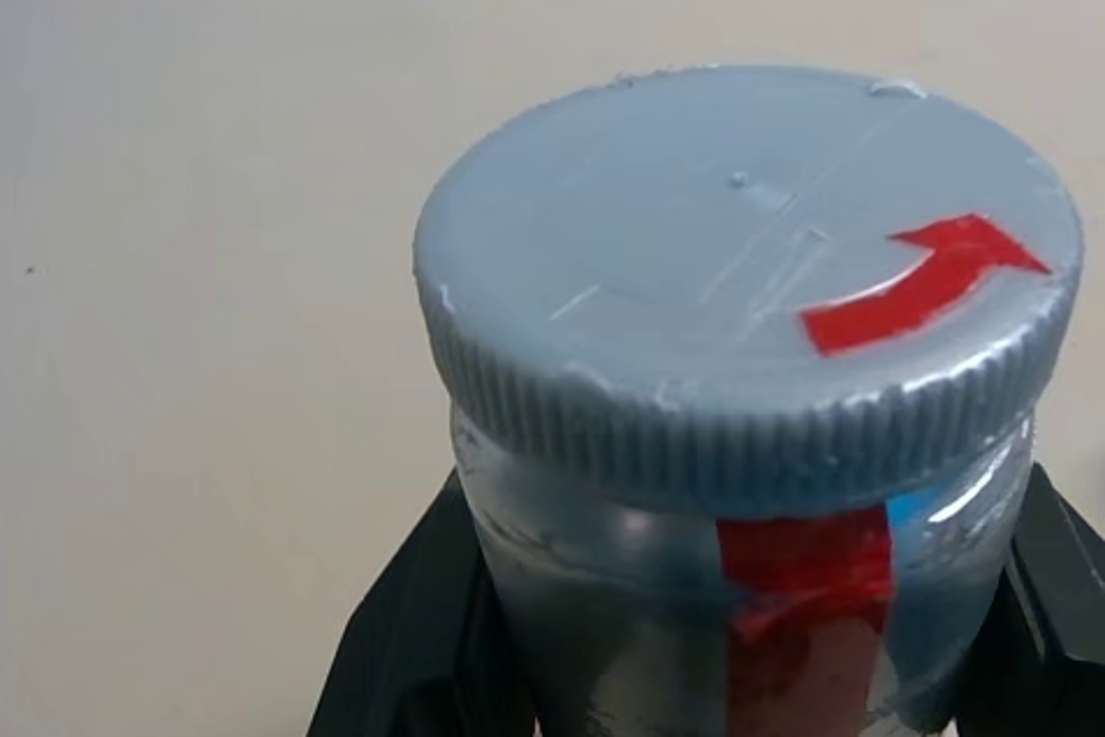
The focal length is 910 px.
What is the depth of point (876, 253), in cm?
6.5
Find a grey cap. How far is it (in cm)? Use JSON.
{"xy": [740, 293], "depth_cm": 6.3}
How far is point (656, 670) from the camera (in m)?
0.07
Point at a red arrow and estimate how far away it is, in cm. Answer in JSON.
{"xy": [967, 246], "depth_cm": 6.6}
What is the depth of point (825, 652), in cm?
7.2
